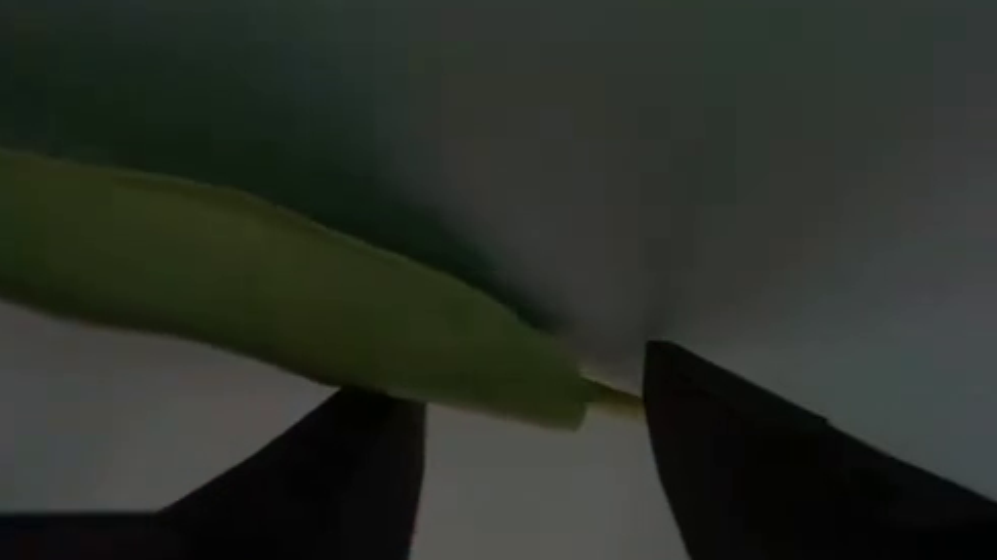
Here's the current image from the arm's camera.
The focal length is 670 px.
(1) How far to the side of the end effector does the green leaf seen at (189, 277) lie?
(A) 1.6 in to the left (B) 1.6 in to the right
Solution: (A) 1.6 in to the left
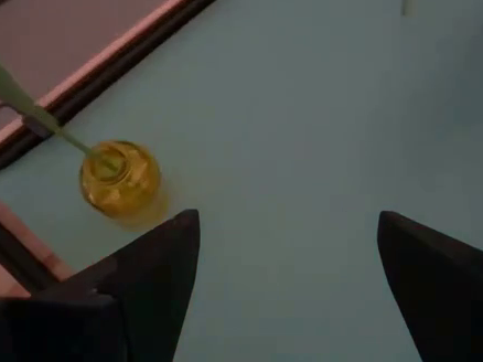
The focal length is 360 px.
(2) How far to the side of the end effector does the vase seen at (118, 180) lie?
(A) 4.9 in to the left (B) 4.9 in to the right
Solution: (A) 4.9 in to the left
